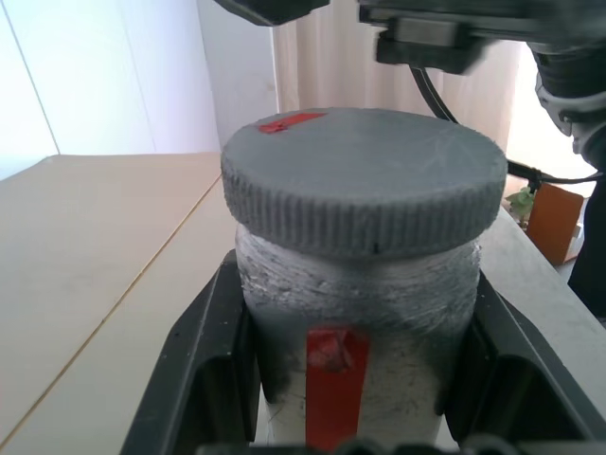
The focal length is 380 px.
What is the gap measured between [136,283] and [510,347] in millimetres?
285

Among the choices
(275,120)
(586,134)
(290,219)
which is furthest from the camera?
(586,134)

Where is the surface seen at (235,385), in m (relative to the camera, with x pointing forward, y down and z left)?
(0.062, 0.026, 0.012)

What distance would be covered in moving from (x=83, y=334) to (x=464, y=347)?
0.258m

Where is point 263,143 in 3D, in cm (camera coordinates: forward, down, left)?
(6.5, -1.5, 0.7)

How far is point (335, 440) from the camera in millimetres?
71

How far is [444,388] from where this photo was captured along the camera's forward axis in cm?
6.9

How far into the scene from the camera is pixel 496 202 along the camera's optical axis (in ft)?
0.188

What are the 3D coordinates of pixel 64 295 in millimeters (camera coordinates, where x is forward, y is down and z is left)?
(286, 51, 186)

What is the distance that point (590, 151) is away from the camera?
286 millimetres

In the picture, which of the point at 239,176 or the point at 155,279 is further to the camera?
the point at 155,279

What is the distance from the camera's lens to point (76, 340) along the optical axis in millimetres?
243

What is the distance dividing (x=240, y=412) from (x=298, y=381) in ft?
0.038

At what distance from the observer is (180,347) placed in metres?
0.061

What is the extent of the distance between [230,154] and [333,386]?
0.141 feet

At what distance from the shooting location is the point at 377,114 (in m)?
0.080

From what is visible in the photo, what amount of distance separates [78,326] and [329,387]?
0.830 feet

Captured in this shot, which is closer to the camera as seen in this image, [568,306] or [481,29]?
[481,29]

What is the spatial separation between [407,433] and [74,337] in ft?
0.815

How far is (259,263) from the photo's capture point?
0.197 ft

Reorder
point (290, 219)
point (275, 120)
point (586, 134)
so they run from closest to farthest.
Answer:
point (290, 219)
point (275, 120)
point (586, 134)

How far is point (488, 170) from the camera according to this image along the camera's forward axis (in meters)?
0.057

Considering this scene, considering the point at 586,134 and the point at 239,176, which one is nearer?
the point at 239,176
